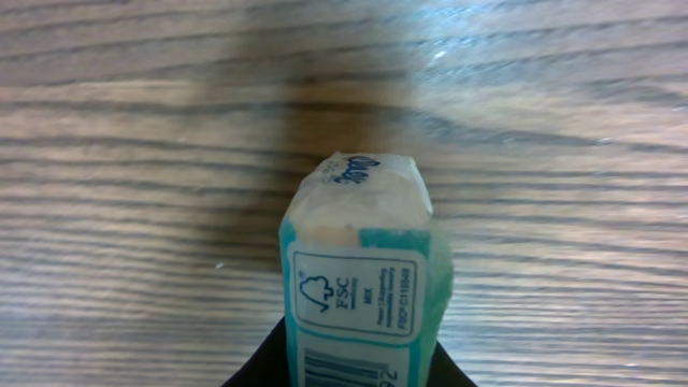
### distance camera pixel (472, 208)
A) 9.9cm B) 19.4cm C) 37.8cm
A

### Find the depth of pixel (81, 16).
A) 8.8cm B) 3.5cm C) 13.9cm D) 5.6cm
A

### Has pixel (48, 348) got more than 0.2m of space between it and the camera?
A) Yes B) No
B

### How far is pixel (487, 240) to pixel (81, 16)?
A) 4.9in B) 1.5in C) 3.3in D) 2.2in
A

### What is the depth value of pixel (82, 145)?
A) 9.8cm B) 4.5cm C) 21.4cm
A

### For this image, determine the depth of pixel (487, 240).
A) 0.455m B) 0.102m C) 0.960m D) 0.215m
B

